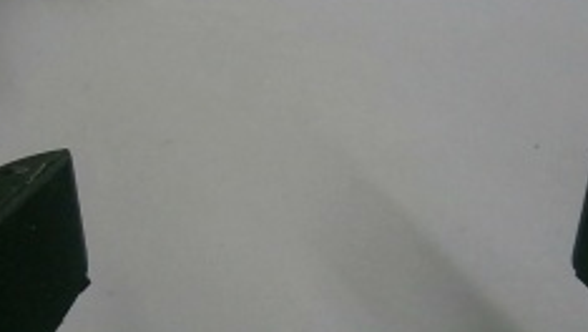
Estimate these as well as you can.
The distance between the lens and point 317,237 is 17 centimetres.
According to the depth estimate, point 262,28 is 23 centimetres from the camera.
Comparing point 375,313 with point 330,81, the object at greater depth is point 330,81.
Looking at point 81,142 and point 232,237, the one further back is point 81,142.
